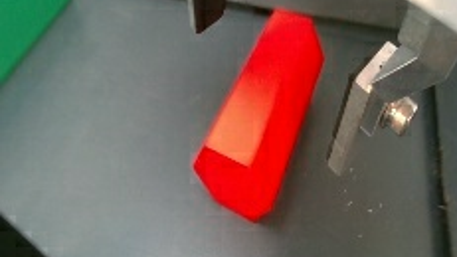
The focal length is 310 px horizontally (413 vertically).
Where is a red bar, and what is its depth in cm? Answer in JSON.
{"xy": [246, 155], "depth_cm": 16.0}
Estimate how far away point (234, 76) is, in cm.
25.2
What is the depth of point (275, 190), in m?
0.174
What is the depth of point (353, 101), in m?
0.111
